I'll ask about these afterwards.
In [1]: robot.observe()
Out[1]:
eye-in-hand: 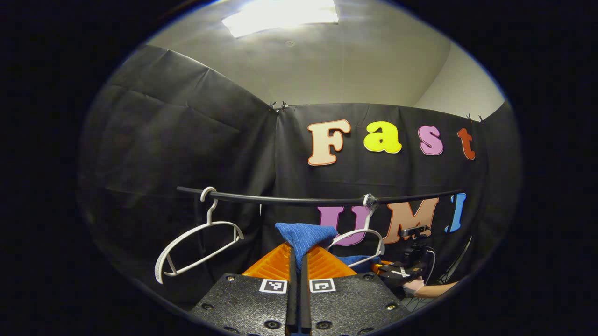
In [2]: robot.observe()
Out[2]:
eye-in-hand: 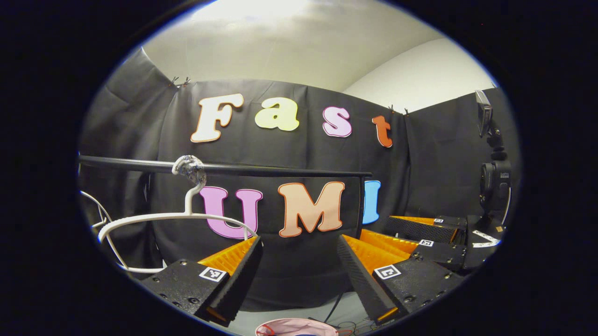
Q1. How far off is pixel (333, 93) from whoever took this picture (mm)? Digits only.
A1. 694

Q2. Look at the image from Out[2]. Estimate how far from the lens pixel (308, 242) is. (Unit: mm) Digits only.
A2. 607

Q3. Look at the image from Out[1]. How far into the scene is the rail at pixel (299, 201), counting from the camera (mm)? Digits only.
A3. 278

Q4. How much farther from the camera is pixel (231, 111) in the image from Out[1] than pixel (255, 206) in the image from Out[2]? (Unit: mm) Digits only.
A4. 117

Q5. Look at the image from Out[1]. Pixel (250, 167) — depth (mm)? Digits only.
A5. 806

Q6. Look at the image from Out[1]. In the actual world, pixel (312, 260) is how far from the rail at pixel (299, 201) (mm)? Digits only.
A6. 180

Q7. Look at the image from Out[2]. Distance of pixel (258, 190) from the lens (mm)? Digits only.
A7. 561

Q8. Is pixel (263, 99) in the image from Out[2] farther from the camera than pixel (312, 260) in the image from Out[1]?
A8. Yes.

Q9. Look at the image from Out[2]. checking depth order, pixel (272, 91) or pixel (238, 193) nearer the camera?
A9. pixel (238, 193)

